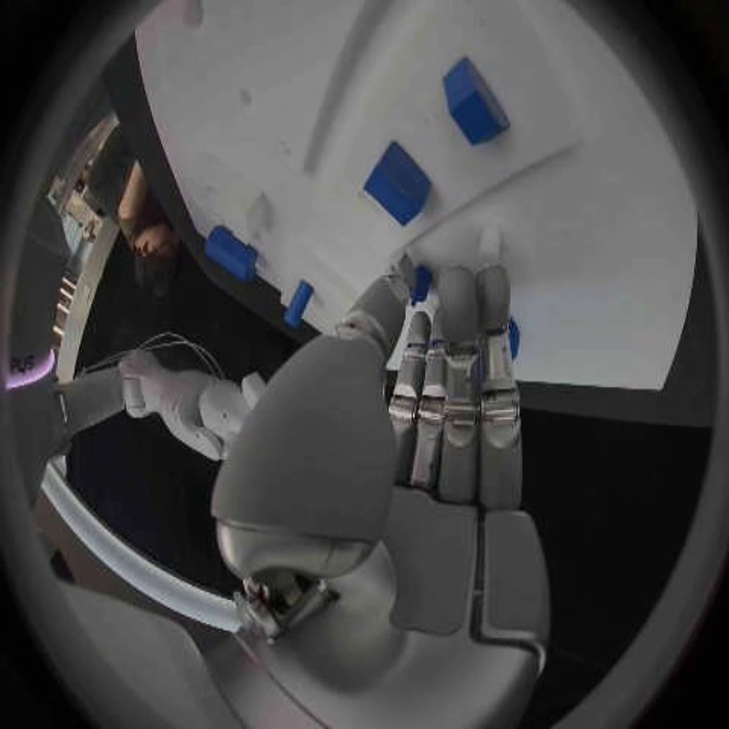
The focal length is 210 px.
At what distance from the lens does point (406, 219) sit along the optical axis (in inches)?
2.87

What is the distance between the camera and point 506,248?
0.084 m

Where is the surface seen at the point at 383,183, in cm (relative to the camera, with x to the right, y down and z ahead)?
(0.6, -5.3, 6.4)

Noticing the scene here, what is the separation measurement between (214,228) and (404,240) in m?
0.219

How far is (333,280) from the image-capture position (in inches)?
7.23

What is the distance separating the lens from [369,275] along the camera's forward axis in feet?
0.520

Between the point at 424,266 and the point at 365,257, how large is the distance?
44 mm

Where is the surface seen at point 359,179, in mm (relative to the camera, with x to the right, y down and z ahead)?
(-4, -74, 86)

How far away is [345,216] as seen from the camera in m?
0.115

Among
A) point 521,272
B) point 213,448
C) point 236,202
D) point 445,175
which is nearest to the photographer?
point 445,175

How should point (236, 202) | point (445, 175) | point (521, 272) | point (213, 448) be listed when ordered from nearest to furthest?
point (445, 175)
point (521, 272)
point (236, 202)
point (213, 448)

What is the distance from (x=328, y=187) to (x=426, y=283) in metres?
0.076

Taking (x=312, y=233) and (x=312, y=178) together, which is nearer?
(x=312, y=178)

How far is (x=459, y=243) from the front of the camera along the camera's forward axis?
0.098 m

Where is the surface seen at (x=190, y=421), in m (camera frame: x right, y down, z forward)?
(-0.297, 0.076, 0.265)

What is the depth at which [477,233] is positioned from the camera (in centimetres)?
8.6

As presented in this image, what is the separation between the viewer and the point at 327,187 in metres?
0.101

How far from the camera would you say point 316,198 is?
11.2 centimetres

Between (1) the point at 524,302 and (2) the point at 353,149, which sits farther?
(1) the point at 524,302

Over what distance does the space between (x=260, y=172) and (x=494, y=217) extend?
0.144m

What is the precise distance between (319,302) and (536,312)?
0.674 feet

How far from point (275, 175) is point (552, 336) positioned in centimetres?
20.9

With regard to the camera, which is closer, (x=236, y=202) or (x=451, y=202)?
(x=451, y=202)
